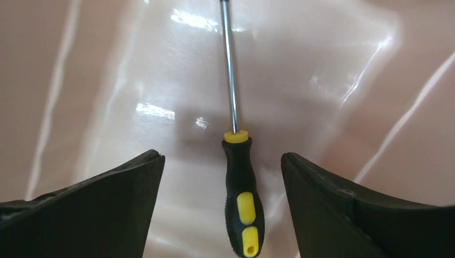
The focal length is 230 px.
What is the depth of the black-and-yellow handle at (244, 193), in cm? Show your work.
Physical span ≈ 2.2 cm
Endpoints: (227, 196), (257, 192)
Span in the image = √((257 - 227)² + (196 - 192)²) = 30 px
Distance from the camera = focal length · physical span / span in the image = 230 · 2.2 / 30 = 16.9 cm
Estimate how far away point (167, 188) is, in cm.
19.5
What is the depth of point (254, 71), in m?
0.162
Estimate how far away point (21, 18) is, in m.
0.100
